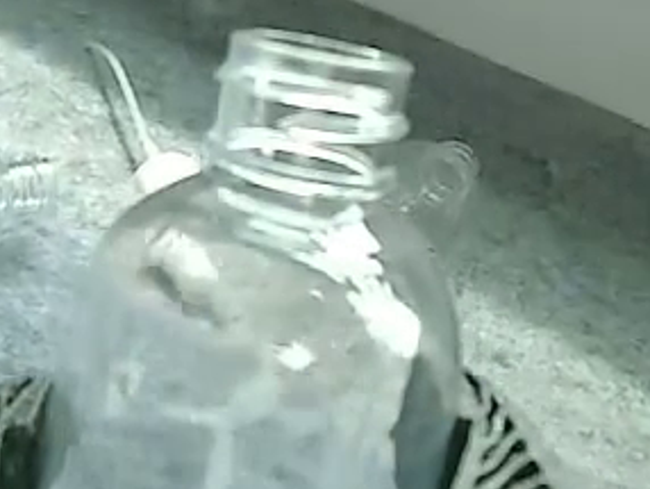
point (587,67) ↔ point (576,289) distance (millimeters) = 148
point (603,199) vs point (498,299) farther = point (603,199)
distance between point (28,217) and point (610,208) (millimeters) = 227
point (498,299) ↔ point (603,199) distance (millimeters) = 91
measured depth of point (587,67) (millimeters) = 480
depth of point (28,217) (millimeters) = 326
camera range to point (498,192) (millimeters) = 409
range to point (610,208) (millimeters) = 419
